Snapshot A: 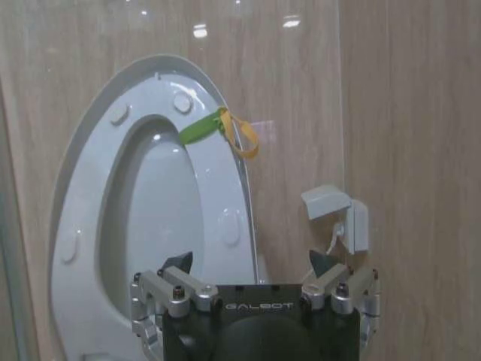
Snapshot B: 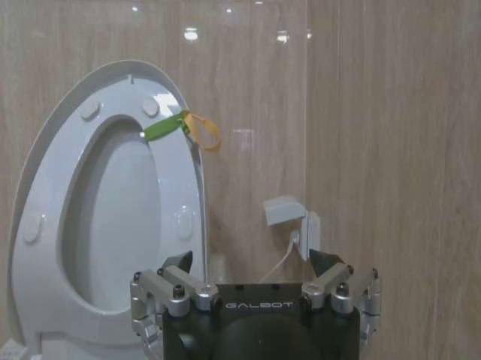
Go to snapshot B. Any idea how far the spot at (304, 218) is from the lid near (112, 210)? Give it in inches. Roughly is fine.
19 inches
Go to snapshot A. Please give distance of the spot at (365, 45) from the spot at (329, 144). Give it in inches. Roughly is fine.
8 inches
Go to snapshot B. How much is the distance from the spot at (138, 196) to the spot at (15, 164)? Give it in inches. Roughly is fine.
23 inches
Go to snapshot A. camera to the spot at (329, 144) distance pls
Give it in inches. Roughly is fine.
28 inches
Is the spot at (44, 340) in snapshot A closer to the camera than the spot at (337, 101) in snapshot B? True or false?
False
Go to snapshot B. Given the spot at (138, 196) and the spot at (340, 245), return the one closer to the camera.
The spot at (138, 196)
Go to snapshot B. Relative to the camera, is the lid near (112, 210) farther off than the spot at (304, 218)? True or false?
False
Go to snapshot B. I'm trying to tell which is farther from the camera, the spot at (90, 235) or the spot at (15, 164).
The spot at (15, 164)
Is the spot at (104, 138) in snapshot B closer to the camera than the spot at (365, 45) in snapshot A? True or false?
True
